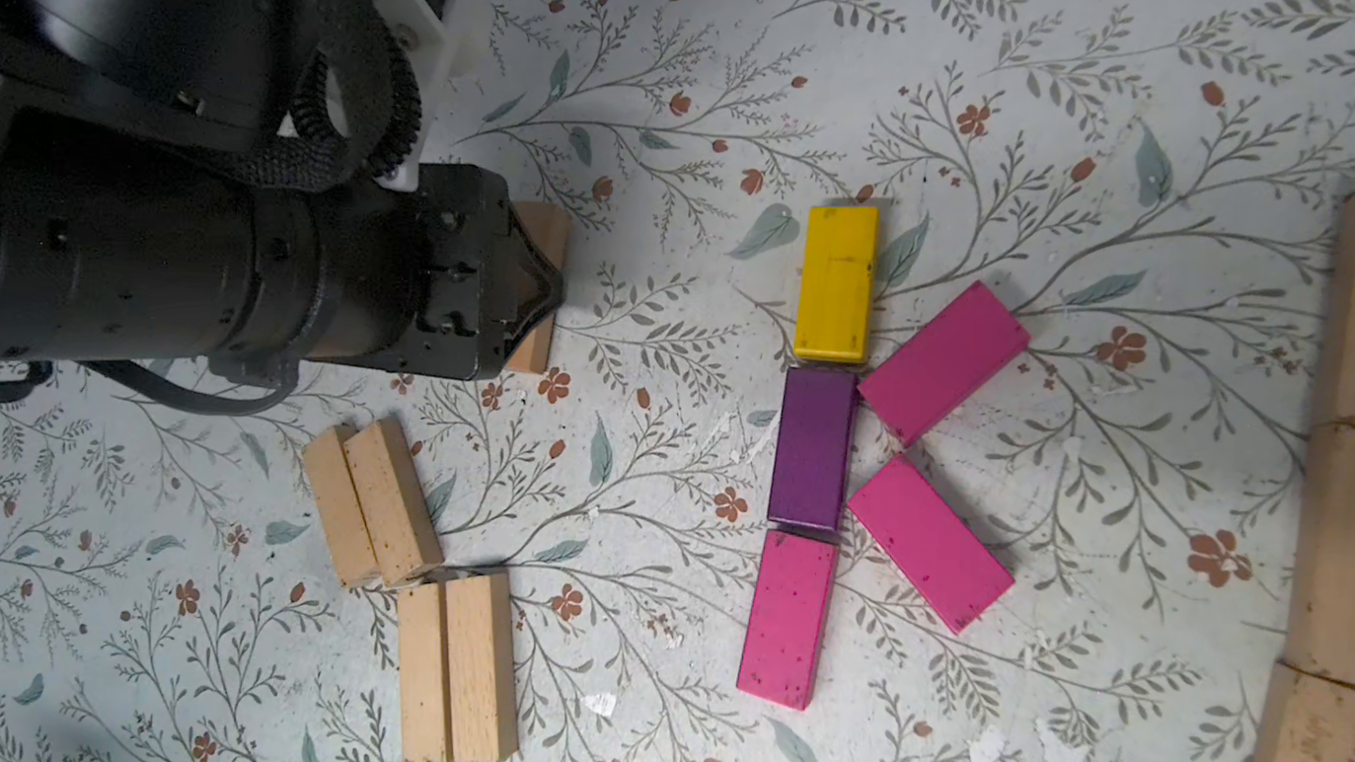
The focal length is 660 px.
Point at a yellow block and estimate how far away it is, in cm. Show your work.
Location: (836, 281)
Edges: (828, 362), (846, 206)
Size in the image = √((846 − 828)² + (362 − 206)²) = 157 px
Real size ≈ 6.2 cm
Distance = focal length × real size ÷ size in the image = 660 × 6.2 ÷ 157 = 26.1 cm
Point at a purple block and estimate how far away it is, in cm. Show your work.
Location: (811, 450)
Edges: (776, 446), (849, 457)
Size in the image = √((849 − 776)² + (457 − 446)²) = 74 px
Real size ≈ 3.0 cm
Distance = focal length × real size ÷ size in the image = 660 × 3.0 ÷ 74 = 26.8 cm
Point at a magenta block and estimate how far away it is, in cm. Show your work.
Location: (787, 620)
Edges: (750, 613), (823, 628)
Size in the image = √((823 − 750)² + (628 − 613)²) = 75 px
Real size ≈ 2.9 cm
Distance = focal length × real size ÷ size in the image = 660 × 2.9 ÷ 75 = 25.5 cm
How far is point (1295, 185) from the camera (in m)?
0.240
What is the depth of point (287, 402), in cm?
37.8
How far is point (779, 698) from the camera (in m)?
0.258
